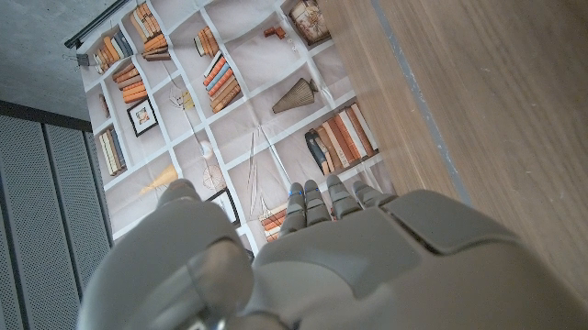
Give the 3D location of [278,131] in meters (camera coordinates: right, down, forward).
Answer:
(-0.030, -0.101, 0.575)

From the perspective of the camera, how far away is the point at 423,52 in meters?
0.23

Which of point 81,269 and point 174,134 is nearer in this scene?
point 174,134

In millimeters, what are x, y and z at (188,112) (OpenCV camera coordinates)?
(-318, -169, 647)

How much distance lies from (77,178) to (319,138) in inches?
57.89

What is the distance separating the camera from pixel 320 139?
54.8 centimetres

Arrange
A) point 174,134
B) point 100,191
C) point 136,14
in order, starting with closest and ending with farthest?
1. point 174,134
2. point 136,14
3. point 100,191

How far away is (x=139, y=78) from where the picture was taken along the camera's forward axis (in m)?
0.71

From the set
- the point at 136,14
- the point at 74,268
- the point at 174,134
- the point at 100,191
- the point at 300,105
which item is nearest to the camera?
the point at 300,105

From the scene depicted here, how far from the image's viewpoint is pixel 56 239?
102.5 centimetres

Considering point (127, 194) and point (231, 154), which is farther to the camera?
point (127, 194)

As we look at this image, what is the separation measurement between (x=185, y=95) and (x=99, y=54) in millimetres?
452

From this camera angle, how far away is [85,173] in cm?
124.1

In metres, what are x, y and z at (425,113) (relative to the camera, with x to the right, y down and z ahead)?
(0.178, -0.069, 0.266)

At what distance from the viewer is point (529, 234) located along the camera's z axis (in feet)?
0.60

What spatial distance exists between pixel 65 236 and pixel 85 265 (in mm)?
168

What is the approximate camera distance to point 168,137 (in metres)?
0.65

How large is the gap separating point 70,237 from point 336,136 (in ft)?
4.72

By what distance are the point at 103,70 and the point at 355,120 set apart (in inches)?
36.36

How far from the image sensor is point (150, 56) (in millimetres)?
698

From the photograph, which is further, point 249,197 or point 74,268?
point 74,268

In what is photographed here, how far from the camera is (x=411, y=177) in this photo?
0.39 metres

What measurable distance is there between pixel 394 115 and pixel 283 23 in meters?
0.44
